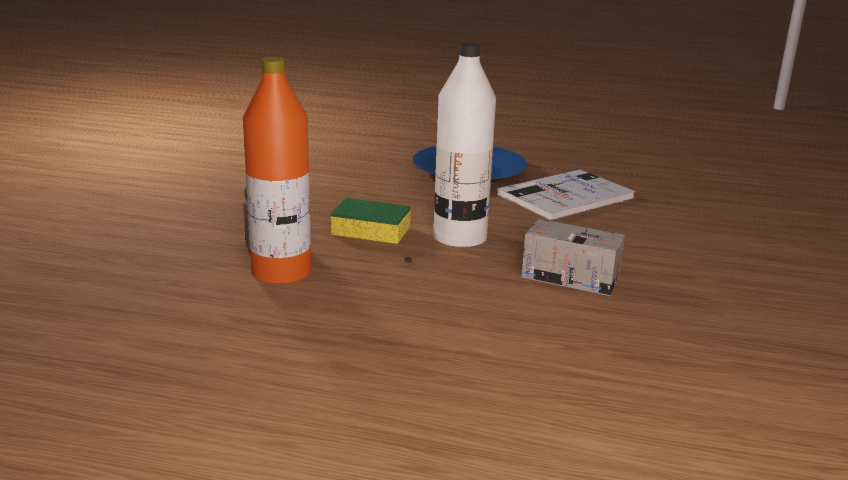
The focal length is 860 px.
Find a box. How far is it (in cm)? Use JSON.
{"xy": [573, 256], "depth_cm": 122.5}
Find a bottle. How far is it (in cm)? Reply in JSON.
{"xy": [464, 153], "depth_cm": 130.6}
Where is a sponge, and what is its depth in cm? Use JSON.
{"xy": [370, 220], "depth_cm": 136.4}
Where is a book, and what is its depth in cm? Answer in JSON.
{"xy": [565, 194], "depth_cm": 156.4}
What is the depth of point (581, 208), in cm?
152.1
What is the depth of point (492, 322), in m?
1.14
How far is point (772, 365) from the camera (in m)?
1.07
